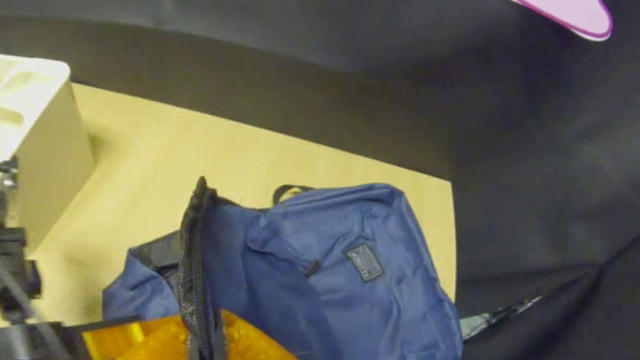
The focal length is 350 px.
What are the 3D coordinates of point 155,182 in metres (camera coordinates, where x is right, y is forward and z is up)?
(-0.243, 0.486, -0.002)

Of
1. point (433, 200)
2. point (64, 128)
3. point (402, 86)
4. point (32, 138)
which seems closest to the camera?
point (32, 138)

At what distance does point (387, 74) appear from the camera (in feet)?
1.492

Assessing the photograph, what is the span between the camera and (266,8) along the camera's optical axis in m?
0.412

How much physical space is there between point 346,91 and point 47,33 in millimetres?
578

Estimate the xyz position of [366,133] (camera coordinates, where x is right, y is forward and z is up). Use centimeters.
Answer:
(7.6, 54.9, 8.1)

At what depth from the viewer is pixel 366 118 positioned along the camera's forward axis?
52.6cm

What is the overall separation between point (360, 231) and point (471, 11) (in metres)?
0.339

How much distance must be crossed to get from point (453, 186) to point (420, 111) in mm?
165

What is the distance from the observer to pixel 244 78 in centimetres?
51.6

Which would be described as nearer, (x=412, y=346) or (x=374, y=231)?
(x=412, y=346)

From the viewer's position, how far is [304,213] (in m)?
0.454

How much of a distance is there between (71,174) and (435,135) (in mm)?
536

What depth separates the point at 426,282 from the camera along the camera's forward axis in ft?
1.353

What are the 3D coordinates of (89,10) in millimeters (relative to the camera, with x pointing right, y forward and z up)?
(-356, 441, 340)

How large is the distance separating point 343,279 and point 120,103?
532mm

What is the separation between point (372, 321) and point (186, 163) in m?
0.376

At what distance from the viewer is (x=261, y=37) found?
1.473ft

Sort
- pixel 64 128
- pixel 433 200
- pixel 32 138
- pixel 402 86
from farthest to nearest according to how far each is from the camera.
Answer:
1. pixel 433 200
2. pixel 402 86
3. pixel 64 128
4. pixel 32 138

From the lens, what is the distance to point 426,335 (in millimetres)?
373

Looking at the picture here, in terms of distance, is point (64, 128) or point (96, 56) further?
point (96, 56)

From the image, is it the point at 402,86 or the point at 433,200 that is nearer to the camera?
the point at 402,86

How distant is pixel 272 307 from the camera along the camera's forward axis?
363 mm
